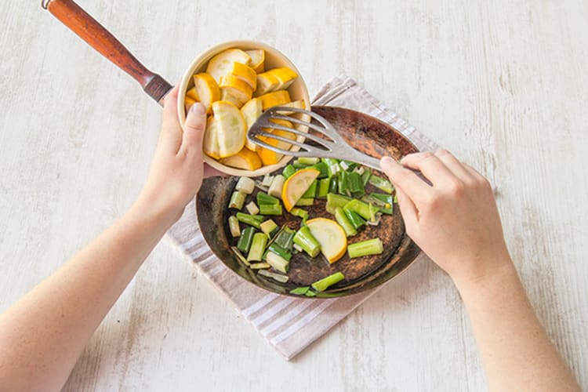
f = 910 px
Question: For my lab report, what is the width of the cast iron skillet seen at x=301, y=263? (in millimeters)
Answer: 262mm

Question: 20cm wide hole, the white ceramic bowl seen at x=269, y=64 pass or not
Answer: Yes

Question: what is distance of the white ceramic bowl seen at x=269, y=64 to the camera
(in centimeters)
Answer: 102.0cm

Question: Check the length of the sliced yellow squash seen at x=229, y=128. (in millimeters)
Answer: 58mm

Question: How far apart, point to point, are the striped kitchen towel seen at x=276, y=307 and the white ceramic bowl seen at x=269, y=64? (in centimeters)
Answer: 27.3cm

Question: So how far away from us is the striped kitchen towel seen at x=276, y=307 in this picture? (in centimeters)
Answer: 102.6cm

